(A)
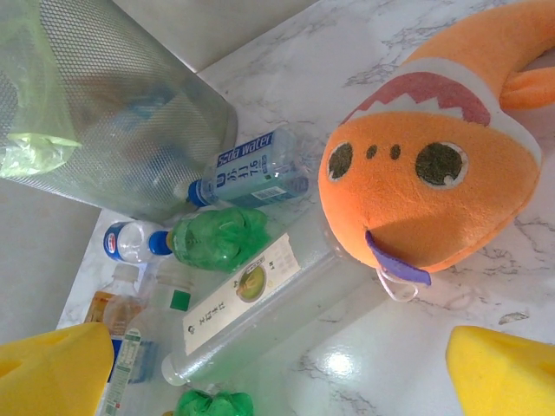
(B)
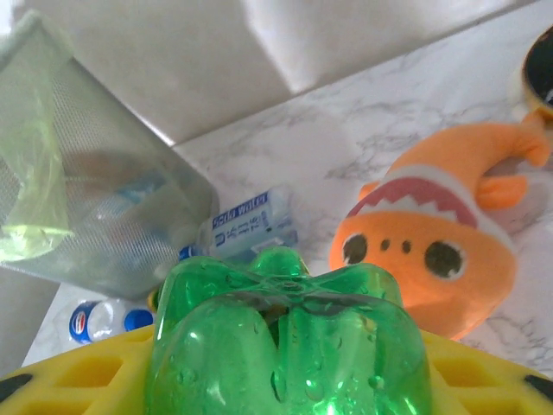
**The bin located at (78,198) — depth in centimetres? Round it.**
roughly 31 cm

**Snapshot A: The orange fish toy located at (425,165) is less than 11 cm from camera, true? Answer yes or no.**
no

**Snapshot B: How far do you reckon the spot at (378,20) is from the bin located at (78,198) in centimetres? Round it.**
roughly 39 cm

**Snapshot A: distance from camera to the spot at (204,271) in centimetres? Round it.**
roughly 39 cm

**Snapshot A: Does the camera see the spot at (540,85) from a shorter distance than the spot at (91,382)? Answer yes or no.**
no

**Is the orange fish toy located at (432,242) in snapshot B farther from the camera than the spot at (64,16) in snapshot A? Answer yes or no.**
no

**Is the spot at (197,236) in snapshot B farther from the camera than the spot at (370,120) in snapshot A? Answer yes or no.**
yes

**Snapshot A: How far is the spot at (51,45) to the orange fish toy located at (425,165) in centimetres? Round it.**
roughly 31 cm

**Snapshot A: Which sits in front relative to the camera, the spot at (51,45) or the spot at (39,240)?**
the spot at (51,45)

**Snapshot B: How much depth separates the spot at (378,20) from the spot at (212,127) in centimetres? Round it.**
roughly 20 cm

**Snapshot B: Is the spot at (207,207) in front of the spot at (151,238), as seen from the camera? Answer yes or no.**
no

